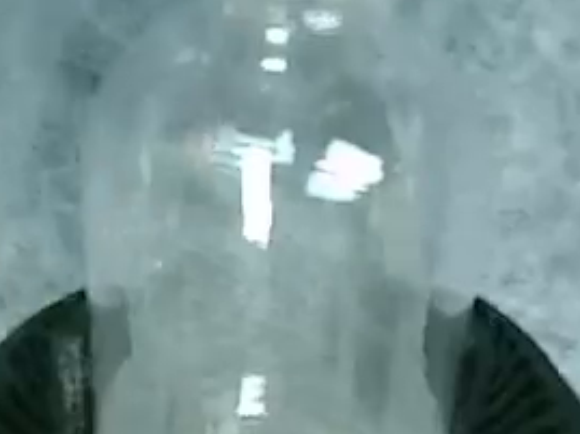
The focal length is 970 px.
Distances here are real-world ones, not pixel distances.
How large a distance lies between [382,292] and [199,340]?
2.4 cm

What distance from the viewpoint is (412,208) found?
0.115 metres

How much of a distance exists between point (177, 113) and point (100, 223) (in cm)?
2.0

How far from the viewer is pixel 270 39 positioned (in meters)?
0.106

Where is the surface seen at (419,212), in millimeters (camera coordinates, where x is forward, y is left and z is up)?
(115, -15, 1)

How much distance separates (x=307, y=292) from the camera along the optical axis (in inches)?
4.76

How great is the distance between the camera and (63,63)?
0.116 m

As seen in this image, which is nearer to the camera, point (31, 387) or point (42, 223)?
point (31, 387)

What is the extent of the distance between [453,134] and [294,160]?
0.019m

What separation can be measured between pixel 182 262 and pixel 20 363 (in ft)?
0.074

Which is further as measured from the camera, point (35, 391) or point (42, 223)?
point (42, 223)

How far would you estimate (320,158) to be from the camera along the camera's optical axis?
11.2 centimetres

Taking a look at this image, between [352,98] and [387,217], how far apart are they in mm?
16

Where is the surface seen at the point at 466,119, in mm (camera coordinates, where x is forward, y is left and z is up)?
(112, -21, 11)

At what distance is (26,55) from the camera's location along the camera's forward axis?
11.6 cm

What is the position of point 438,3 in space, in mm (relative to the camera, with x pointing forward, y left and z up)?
(107, -17, 24)

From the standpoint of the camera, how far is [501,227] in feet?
0.394

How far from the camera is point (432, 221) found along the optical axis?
0.116 meters

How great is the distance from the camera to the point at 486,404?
0.344 ft
